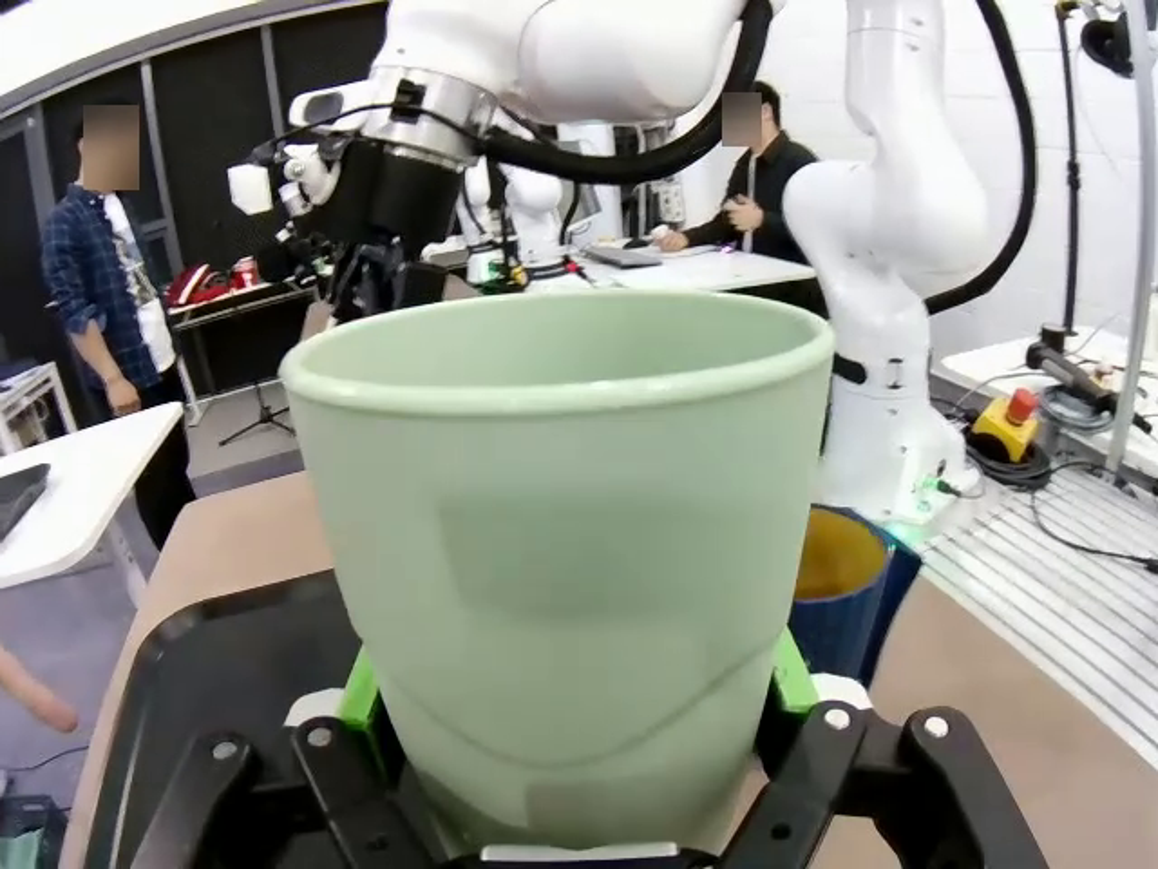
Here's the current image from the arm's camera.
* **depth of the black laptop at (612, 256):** 225.5cm
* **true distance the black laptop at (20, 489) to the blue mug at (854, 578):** 107.0cm
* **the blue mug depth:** 28.5cm
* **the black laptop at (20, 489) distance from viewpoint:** 73.0cm
